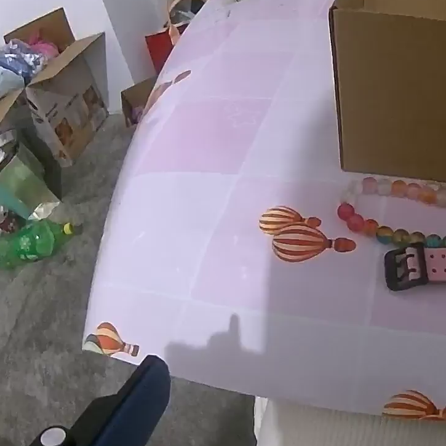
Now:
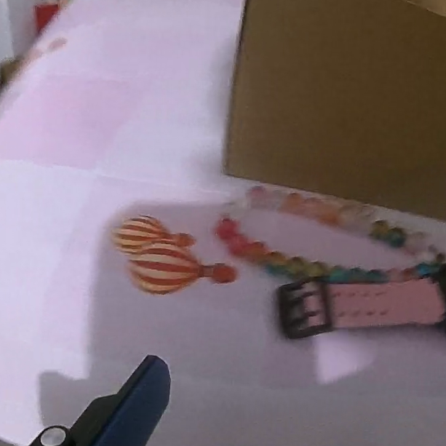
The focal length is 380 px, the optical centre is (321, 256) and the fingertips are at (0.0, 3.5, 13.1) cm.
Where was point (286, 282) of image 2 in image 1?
[392, 248]
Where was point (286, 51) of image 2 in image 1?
[371, 70]
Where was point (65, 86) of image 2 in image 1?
[198, 110]
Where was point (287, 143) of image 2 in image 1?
[386, 140]
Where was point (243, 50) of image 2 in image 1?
[338, 74]
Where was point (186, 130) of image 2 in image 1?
[306, 135]
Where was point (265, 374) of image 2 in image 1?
[374, 318]
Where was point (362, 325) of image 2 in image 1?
out of view
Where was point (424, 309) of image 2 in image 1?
out of view
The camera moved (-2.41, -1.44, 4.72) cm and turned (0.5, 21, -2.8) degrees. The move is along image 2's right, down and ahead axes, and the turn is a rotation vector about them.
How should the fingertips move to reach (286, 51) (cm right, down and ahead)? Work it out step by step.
In image 1: (371, 70)
Lens distortion: too large to triangulate
Depth ≈ 14.3 cm
Right of the camera ≈ -1.4 cm
Down from the camera ≈ -8.6 cm
Offset = (right, down, depth) - fingertips = (-1.4, -8.6, 14.3) - (0.0, 3.5, 13.1) = (-1.4, -12.1, 1.2) cm
Is that point where the fingertips would close? no
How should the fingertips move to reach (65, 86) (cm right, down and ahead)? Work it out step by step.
In image 1: (198, 110)
Lens distortion: too large to triangulate
Depth ≈ 21.8 cm
Right of the camera ≈ -19.4 cm
Down from the camera ≈ -12.9 cm
Offset = (right, down, depth) - fingertips = (-19.4, -12.9, 21.8) - (0.0, 3.5, 13.1) = (-19.4, -16.4, 8.7) cm
Is that point where the fingertips would close? no
